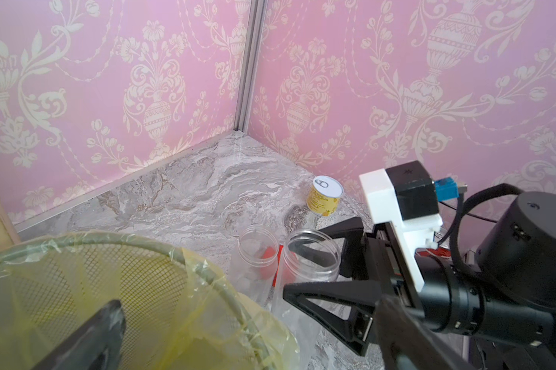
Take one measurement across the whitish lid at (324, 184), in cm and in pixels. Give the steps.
Actual span ≈ 7.3 cm
Opposite edges: (314, 179), (342, 193)
Span in the image = sqrt((342 - 314)^2 + (193 - 179)^2) = 31 px
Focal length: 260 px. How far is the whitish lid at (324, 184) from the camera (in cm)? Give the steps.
Depth = focal length * actual span / span in the image = 260 * 7.3 / 31 = 61.2 cm
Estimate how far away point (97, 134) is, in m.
0.549
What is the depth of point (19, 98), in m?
0.419
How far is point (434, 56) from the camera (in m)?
0.537
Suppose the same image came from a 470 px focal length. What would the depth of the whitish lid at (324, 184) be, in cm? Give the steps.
Depth = focal length * actual span / span in the image = 470 * 7.3 / 31 = 110.7 cm
